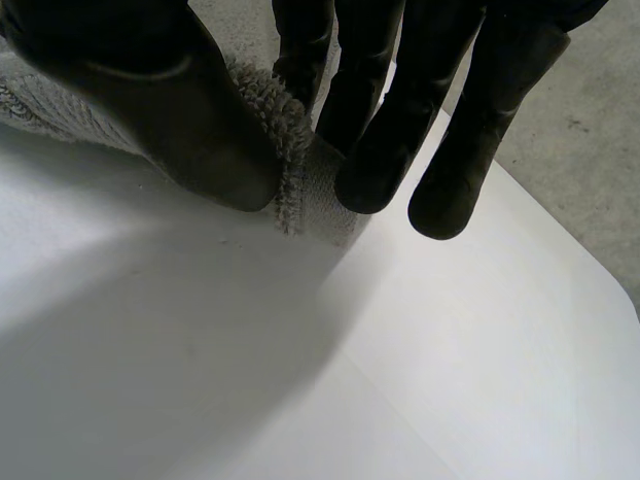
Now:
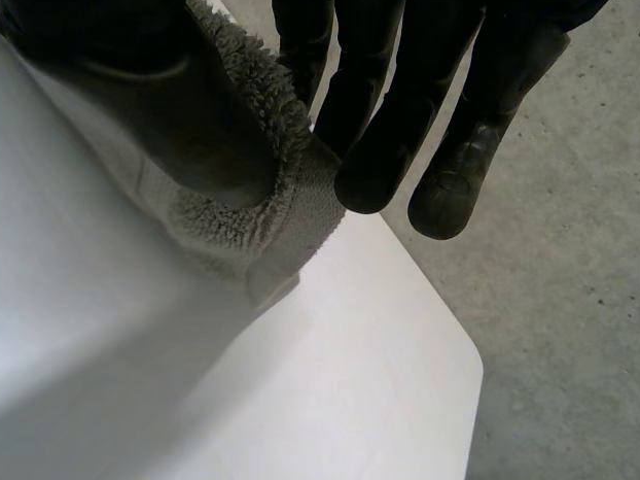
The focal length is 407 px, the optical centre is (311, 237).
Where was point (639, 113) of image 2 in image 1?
out of view
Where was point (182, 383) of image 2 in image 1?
[333, 319]
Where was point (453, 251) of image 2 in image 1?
[572, 166]
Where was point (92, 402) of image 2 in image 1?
[216, 347]
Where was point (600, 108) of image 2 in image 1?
out of view
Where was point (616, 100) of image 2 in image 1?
out of view
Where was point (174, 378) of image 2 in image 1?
[321, 312]
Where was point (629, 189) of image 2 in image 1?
out of view
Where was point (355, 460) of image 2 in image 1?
[563, 418]
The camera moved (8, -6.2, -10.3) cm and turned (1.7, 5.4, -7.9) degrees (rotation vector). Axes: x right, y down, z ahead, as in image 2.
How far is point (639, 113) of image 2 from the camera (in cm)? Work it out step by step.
Match in image 1: out of view, so can't triangulate
Estimated depth ~ 55.4 cm
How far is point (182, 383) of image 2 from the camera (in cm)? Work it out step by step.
Match in image 1: (333, 319)
Lens distortion: small
Without the rotation = (333, 319) rotated by (-1.7, -5.4, 7.9) degrees = (282, 331)
Shift in x = 282 - 182 = 100 px
Pixels from centre = 282 - 311 = -29 px
Depth = (focal length * move right - pixels from centre * move ahead) / shift = (407 * 8 - (-29) * (-10.3)) / 100 = (3256 - 298.7) / 100 = 2957.3 / 100 = 29.6 cm
